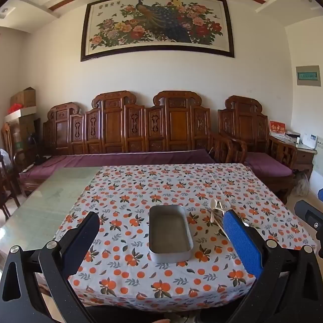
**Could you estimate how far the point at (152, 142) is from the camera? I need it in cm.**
161.5 cm

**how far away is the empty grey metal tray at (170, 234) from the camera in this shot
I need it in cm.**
46.7 cm

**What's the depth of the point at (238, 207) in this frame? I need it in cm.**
57.2 cm

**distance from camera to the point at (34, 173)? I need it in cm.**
112.9 cm

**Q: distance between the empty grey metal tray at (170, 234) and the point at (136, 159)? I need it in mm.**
1006 mm

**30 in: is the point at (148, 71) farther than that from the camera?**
yes

